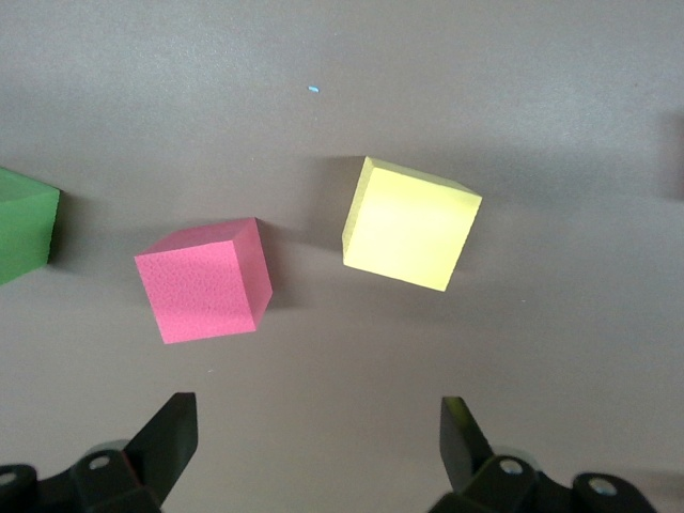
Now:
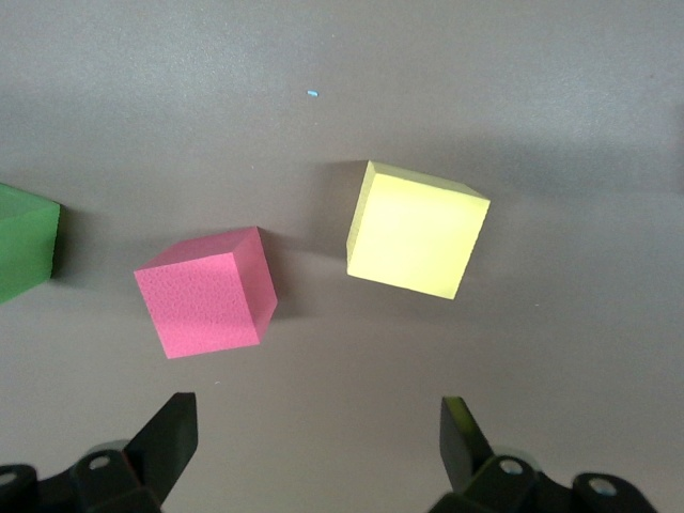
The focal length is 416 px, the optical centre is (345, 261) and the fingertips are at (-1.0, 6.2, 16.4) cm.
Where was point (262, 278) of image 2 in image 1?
[259, 267]
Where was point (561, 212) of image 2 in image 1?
[548, 211]
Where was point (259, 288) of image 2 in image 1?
[256, 276]
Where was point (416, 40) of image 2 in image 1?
[415, 41]
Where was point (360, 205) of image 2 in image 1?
[357, 199]
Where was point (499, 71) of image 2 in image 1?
[493, 74]
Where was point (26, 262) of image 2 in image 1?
[24, 246]
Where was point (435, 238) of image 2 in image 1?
[428, 232]
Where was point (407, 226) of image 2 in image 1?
[402, 219]
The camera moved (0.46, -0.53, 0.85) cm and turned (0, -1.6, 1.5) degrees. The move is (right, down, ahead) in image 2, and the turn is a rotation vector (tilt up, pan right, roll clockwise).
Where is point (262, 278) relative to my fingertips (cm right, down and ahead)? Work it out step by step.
Same point in image 1: (259, 267)
Lens distortion: small
Without the rotation = (259, 267) rotated by (0, 1.6, -1.5) degrees = (271, 269)
Shift in x = 271 - 262 = 9 px, too small to triangulate
Estimated depth ≈ 27.9 cm
Right of the camera = (x - centre x) × depth / focal length = (262 - 345) × 27.9 / 416 = -5.6 cm
Down from the camera = (y - centre y) × depth / focal length = (278 - 261) × 27.9 / 416 = 1.1 cm
From the fingertips = (right, down, depth) - fingertips = (-5.6, 1.1, 27.9) - (-1.0, 6.2, 16.4) = (-4.6, -5.1, 11.5) cm
Between the fingers? no
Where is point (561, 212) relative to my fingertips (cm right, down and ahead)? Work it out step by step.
Same point in image 1: (548, 211)
Lens distortion: small
Without the rotation = (548, 211) rotated by (0, 1.6, -1.5) degrees = (561, 205)
Shift in y = 205 - 212 = -7 px, too small to triangulate
Estimated depth ≈ 28.1 cm
Right of the camera ≈ 14.8 cm
Down from the camera ≈ -3.3 cm
From the fingertips = (right, down, depth) - fingertips = (14.8, -3.3, 28.1) - (-1.0, 6.2, 16.4) = (15.8, -9.5, 11.7) cm
Between the fingers? no
